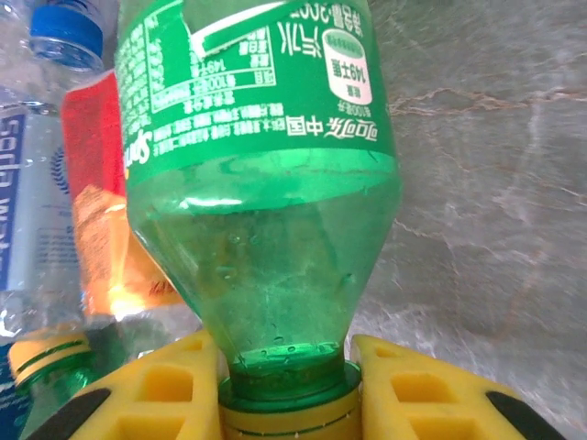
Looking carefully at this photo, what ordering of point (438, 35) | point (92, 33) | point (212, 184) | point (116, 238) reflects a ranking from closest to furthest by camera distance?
point (212, 184) < point (116, 238) < point (438, 35) < point (92, 33)

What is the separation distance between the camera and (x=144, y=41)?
6.8 cm

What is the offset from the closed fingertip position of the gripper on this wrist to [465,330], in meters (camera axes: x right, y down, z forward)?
(0.063, 0.008, 0.041)

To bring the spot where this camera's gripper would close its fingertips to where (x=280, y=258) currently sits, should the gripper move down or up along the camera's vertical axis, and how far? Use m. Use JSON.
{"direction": "up", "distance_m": 0.027}

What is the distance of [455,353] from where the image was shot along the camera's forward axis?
13.5 centimetres

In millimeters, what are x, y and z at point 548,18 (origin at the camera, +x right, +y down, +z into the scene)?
(96, -76, 137)

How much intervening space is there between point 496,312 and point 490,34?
0.110 metres

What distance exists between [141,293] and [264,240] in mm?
77

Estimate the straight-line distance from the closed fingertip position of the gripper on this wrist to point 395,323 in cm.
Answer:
6.4

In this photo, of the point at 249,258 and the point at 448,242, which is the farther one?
the point at 448,242

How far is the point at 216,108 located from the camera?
63mm

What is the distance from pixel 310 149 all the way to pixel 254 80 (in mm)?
16

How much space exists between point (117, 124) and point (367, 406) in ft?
0.400

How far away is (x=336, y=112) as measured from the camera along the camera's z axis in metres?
0.069

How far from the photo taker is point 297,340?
72 mm

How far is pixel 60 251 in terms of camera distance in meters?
0.153

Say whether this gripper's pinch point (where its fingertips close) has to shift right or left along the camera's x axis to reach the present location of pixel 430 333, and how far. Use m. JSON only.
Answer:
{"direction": "right", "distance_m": 0.051}

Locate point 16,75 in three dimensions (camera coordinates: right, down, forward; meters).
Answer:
(-0.129, -0.065, 0.163)

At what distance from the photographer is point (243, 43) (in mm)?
63

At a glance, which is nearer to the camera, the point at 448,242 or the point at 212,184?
the point at 212,184

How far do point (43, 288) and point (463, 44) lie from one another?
0.202 meters

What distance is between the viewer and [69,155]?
0.139m

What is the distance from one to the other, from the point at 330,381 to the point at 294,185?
4.2 centimetres

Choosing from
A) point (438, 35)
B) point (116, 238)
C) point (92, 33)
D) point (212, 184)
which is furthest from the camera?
point (92, 33)

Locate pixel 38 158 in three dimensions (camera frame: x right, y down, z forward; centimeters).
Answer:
(-11.0, -2.5, 15.1)

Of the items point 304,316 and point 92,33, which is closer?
point 304,316

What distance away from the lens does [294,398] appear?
0.071 metres
